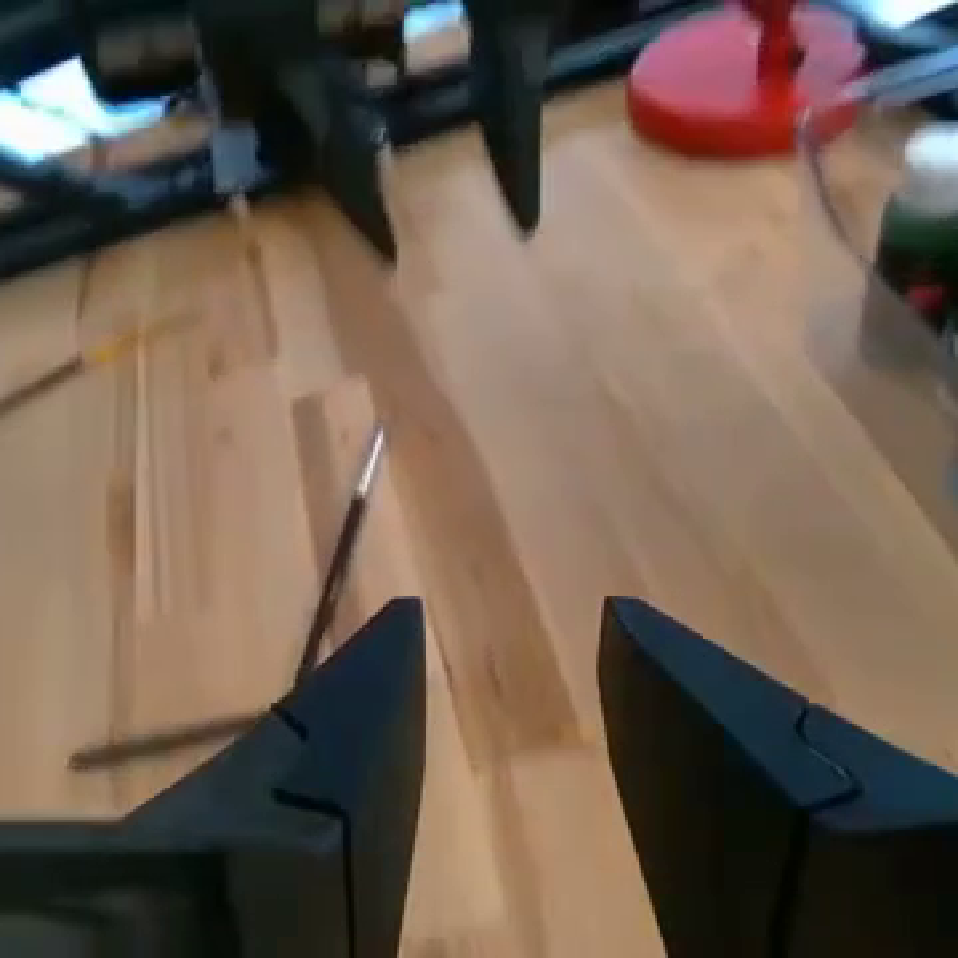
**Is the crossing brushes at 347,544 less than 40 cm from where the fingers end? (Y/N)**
Y

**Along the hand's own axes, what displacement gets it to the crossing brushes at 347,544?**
left by 5.5 cm / down by 11.1 cm / forward by 26.3 cm

